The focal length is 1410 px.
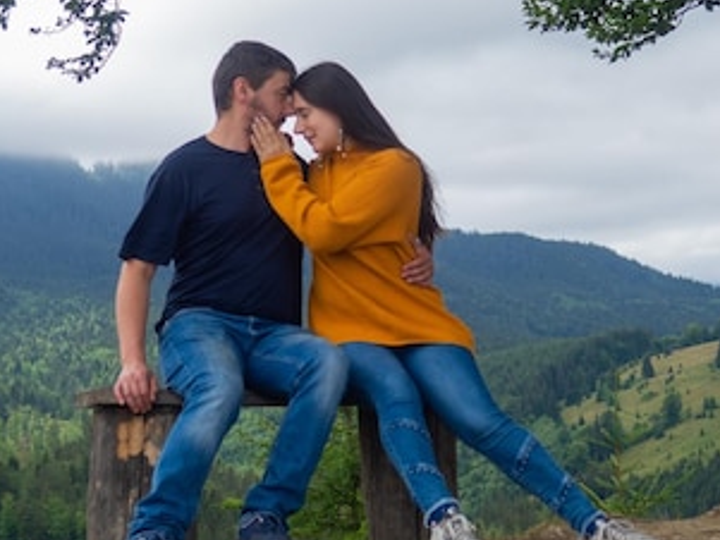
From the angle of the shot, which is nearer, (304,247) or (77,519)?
(304,247)

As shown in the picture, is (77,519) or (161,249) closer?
(161,249)

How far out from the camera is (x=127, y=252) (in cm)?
751

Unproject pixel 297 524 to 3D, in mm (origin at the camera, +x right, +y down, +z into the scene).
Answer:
(-894, 3672, 20626)

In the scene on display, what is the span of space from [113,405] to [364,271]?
152 cm

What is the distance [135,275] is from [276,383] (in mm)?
944

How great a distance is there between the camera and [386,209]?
7355 mm

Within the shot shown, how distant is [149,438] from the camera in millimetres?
7624

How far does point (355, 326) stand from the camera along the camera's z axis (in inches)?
301

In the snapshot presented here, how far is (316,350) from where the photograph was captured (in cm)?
742

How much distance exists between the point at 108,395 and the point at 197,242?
36.8 inches

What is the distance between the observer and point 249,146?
7813 millimetres

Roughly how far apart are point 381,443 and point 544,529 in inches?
85.2

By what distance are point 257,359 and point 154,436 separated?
68cm

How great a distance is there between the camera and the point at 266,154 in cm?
752

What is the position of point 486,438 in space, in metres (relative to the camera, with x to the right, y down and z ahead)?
(0.67, 0.88, 7.45)

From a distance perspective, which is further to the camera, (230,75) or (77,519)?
(77,519)

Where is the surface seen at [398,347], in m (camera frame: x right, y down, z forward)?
(0.21, 0.42, 7.69)

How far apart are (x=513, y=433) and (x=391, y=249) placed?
117cm

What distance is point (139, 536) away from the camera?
7042 millimetres

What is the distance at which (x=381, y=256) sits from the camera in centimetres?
761
